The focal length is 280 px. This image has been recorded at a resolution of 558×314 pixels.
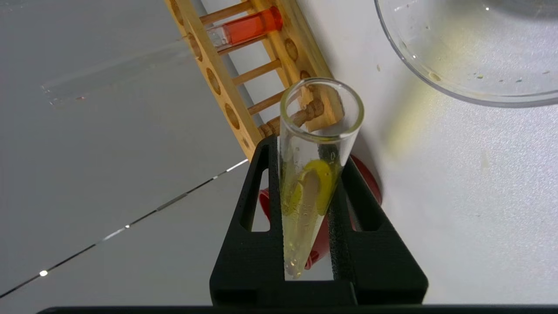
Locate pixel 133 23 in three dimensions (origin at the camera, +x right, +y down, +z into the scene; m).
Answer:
(-0.199, -0.182, 0.388)

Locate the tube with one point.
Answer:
[311, 182]

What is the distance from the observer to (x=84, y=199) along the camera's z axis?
371 mm

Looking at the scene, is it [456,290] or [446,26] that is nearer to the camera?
[446,26]

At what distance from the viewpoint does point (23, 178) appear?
35.2 centimetres

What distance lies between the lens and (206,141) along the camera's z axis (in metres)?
0.42

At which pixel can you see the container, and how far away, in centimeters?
(462,65), 11.1 centimeters

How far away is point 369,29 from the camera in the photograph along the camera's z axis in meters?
0.17

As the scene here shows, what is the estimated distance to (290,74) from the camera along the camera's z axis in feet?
0.85

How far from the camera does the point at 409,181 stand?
0.21m

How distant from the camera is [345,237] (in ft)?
0.26

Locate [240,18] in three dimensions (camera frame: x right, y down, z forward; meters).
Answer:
(-0.028, -0.107, 0.222)

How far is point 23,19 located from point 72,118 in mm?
133

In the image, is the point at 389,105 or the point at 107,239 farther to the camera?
the point at 107,239

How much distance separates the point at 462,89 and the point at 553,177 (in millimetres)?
72

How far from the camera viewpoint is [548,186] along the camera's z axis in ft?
0.43

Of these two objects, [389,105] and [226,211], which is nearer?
[389,105]

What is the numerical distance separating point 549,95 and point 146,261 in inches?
17.22

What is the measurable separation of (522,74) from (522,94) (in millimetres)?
15
